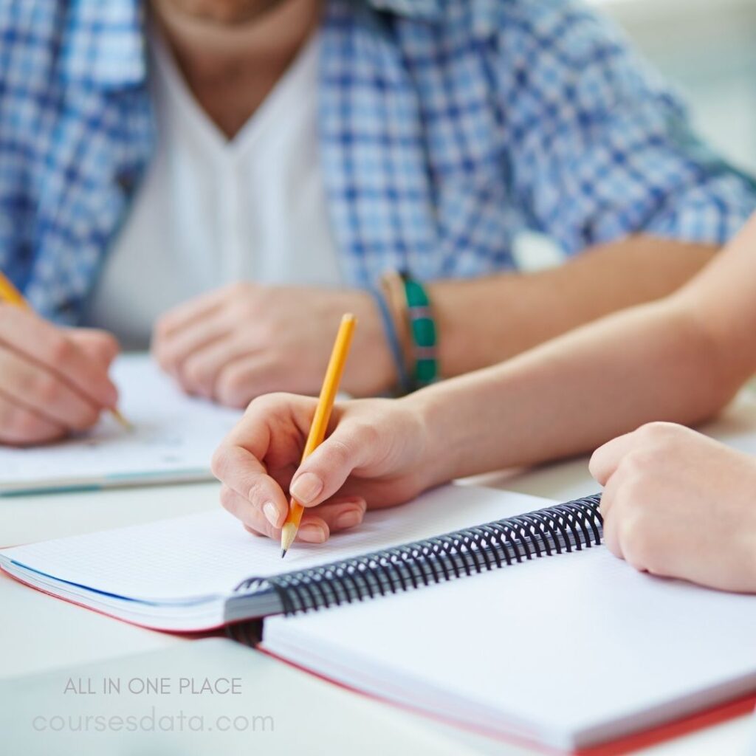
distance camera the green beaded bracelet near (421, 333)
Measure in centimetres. 111.6 centimetres
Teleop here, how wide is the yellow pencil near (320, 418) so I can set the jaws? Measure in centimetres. 0.6 centimetres
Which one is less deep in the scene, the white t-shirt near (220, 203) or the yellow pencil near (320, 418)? The yellow pencil
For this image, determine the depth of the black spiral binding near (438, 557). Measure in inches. 26.2 inches
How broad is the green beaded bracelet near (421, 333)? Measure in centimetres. 1.7 centimetres
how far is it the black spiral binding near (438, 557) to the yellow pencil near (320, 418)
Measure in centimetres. 10.5 centimetres
